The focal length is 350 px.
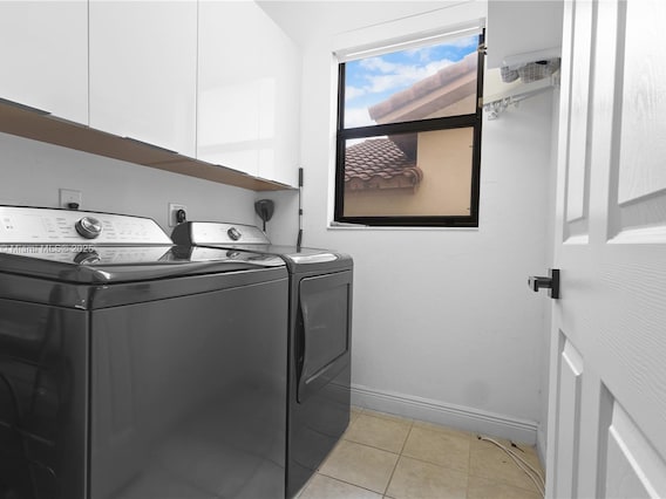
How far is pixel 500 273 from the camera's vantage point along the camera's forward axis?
79.8 inches

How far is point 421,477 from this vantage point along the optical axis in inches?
65.1

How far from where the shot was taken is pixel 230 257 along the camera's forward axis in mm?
1188

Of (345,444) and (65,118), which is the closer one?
(65,118)

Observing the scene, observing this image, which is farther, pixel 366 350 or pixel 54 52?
pixel 366 350

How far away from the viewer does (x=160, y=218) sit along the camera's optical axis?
1808 millimetres

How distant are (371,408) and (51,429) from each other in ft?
6.34

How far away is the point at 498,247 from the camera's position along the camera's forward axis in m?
2.03

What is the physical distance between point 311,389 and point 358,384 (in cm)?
89

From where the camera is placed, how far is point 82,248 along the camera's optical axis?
105cm

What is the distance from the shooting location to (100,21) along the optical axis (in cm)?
114

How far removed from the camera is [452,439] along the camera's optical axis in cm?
198

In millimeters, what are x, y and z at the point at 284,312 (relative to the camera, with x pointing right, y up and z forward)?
(-188, -240, 1325)

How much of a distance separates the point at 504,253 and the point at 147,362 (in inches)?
73.9

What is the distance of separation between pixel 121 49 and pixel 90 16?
121mm

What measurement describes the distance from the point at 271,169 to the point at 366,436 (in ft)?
5.44

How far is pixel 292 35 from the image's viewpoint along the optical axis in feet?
8.27

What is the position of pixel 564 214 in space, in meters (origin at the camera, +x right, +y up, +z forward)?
(0.57, 0.09, 0.89)

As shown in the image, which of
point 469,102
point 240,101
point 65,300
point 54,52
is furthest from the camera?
point 469,102

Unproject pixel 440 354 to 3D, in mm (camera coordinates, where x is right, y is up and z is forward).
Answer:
(650, -640, 2156)

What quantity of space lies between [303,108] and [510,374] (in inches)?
84.4

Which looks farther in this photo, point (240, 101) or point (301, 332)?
point (240, 101)

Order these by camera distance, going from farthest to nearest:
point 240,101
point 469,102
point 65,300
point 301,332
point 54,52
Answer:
point 469,102
point 240,101
point 301,332
point 54,52
point 65,300
